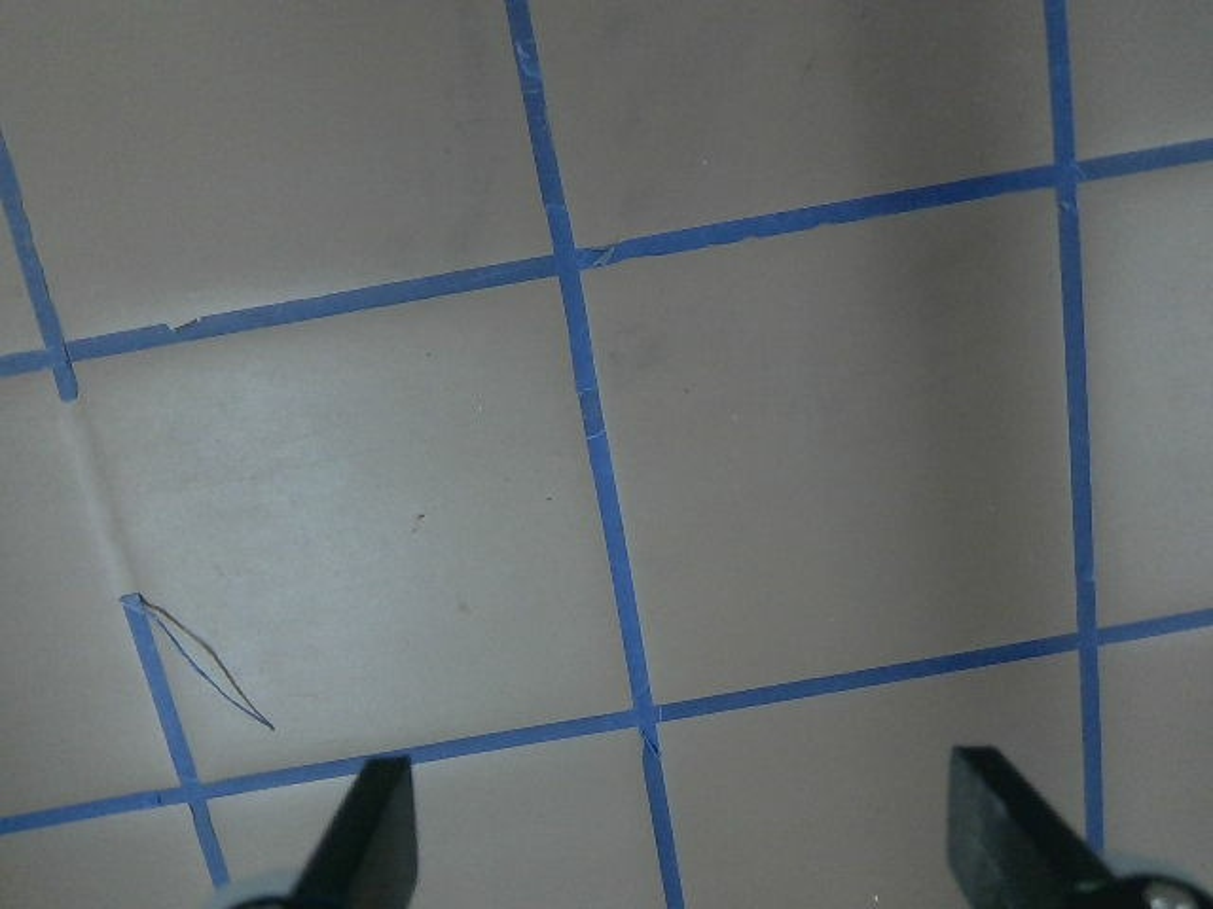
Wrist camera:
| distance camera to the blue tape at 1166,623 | 18.5 inches |
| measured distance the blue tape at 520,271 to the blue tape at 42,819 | 15.5 inches |
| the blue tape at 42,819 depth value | 18.7 inches |
